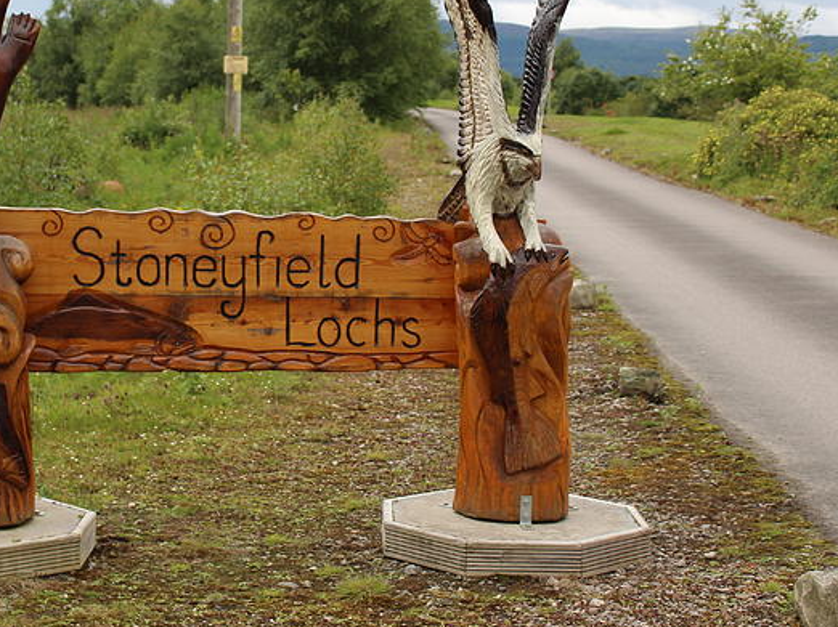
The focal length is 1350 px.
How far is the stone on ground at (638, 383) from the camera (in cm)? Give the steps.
Edge pixels: (615, 378), (665, 389)
Real size ~ 35.3 cm
Apparent size = sqrt((665 - 615)**2 + (389 - 378)**2) = 51 px
Depth = focal length * real size / apparent size = 1350 * 35.3 / 51 = 934.4 cm
